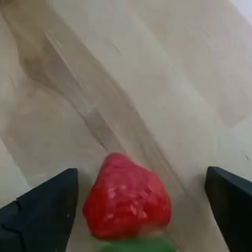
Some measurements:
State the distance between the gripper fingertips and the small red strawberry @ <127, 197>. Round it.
Approximately 3 centimetres.
